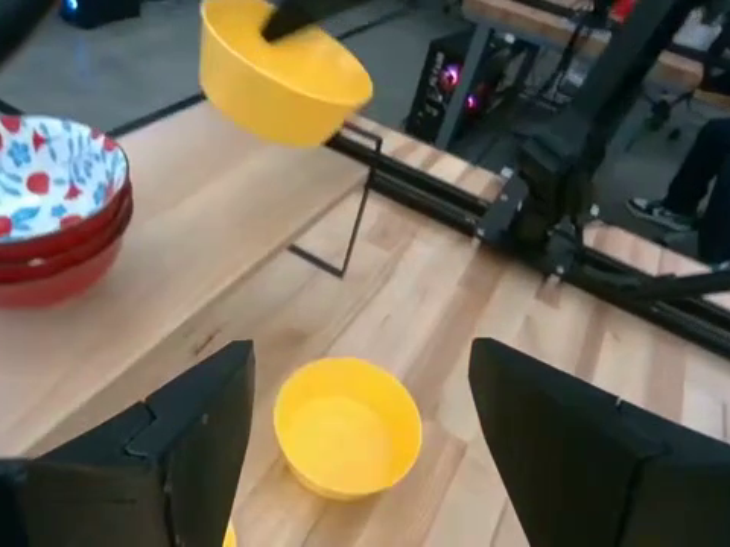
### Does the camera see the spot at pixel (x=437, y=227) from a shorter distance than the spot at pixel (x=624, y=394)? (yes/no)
No

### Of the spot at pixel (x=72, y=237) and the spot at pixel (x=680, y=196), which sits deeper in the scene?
The spot at pixel (x=680, y=196)

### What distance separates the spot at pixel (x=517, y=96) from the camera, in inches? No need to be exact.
Approximately 110 in

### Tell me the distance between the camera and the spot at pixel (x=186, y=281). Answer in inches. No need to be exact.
Approximately 13 in

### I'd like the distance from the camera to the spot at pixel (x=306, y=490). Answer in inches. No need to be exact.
Approximately 15 in

